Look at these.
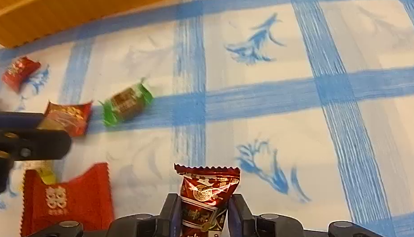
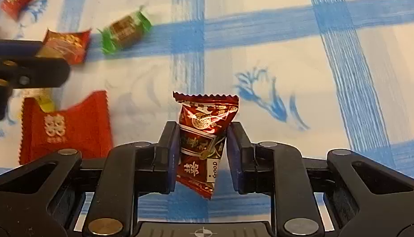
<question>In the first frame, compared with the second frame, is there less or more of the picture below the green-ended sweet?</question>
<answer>less</answer>
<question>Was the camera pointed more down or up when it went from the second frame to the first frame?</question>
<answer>up</answer>
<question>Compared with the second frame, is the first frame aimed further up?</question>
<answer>yes</answer>
